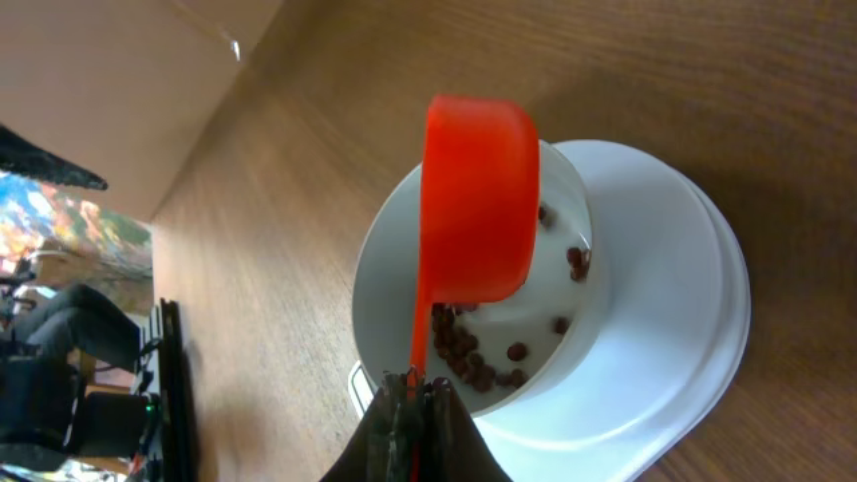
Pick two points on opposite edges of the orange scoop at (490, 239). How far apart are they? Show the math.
Real span ≈ 2.6 cm
Opposite edges: (420, 235), (533, 242)
Apparent span = √((533 - 420)² + (242 - 235)²) = 113 px
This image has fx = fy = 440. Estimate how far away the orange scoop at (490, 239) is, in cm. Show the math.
Distance = focal length × real span / apparent span = 440 × 2.6 / 113 = 10.1 cm
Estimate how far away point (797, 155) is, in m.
0.188
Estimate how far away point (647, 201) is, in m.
0.180
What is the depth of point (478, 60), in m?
0.360
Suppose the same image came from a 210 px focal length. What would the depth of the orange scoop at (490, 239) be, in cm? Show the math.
Distance = focal length × real span / apparent span = 210 × 2.6 / 113 = 4.8 cm
